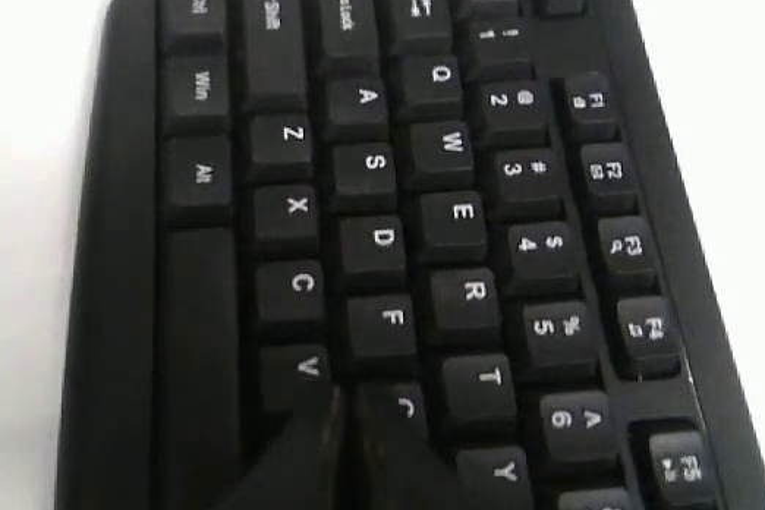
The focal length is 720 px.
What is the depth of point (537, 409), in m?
0.149
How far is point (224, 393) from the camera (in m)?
0.149
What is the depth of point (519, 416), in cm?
15.1
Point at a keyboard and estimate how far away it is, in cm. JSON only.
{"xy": [377, 175], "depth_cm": 16.8}
